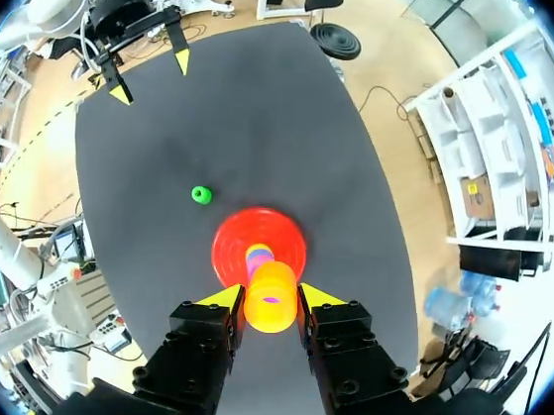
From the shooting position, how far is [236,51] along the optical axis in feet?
1.302

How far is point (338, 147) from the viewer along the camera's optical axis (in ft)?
1.321

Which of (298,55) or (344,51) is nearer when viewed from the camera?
(298,55)

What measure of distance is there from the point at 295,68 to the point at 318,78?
0.188ft

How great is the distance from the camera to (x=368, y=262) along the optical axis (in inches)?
15.59

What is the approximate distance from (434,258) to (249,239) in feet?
4.929

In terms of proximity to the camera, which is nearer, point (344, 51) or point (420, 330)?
point (344, 51)

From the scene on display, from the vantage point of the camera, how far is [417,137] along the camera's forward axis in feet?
4.001

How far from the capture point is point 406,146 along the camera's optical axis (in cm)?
121.1

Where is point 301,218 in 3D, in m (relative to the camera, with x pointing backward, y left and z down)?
(-0.388, -0.046, 0.020)

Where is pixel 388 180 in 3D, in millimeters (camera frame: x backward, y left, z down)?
(-1193, -710, -173)

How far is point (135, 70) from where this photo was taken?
36.9cm

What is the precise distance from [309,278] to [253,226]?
149mm

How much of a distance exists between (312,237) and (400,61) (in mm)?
1876

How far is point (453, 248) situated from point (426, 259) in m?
0.344

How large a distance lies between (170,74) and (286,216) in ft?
1.405

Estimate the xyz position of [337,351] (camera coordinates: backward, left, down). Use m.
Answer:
(-0.061, -0.022, 0.052)

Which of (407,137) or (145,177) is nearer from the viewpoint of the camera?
(145,177)

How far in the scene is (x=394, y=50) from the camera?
1.255 metres

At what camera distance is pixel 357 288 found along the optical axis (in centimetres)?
39.1

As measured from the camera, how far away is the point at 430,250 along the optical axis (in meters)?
1.192

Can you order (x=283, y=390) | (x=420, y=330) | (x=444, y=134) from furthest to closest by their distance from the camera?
(x=420, y=330) → (x=444, y=134) → (x=283, y=390)

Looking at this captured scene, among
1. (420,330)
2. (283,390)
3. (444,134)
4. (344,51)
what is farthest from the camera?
(420,330)
